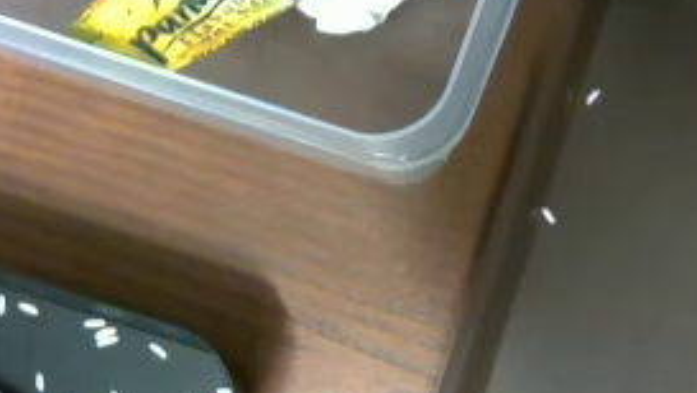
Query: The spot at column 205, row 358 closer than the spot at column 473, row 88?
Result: nope
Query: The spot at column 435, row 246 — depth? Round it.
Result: 29 centimeters
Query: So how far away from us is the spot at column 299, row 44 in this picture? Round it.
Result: 30 centimeters
